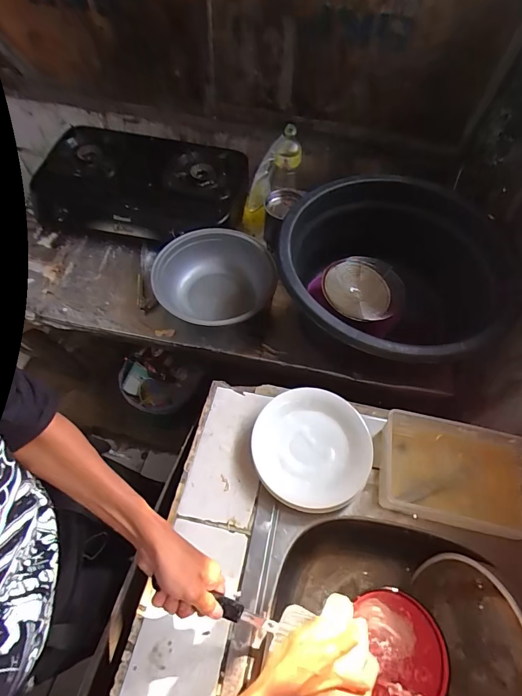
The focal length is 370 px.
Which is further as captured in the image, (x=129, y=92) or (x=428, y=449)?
(x=129, y=92)

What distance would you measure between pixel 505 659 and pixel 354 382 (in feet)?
1.784

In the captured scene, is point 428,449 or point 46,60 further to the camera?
point 46,60

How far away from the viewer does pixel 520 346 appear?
0.825 metres

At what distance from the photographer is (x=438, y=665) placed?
0.517 metres

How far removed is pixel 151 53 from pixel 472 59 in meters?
0.903

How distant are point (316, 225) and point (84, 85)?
0.807m

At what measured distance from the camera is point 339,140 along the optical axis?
112.3 centimetres

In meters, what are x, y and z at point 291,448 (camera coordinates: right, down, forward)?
(0.051, 0.167, 0.621)

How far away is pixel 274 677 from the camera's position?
412 millimetres

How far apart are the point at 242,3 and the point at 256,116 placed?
0.877 feet

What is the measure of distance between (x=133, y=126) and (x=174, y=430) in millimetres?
943

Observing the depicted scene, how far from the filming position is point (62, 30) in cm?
97.4

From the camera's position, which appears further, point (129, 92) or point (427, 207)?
point (129, 92)

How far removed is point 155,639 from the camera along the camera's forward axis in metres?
0.496

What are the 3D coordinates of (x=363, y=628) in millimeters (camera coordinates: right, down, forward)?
(129, 351, 466)

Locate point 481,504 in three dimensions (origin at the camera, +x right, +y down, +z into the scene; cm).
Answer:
(35.3, 25.0, 59.5)

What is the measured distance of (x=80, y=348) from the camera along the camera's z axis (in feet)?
4.247

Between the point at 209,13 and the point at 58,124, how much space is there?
1.877 feet

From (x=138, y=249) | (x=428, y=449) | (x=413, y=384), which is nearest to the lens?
(x=428, y=449)

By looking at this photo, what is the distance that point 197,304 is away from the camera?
0.981 meters

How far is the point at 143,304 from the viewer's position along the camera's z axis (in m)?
0.944

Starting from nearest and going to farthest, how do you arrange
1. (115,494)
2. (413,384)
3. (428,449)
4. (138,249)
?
(115,494) < (428,449) < (413,384) < (138,249)
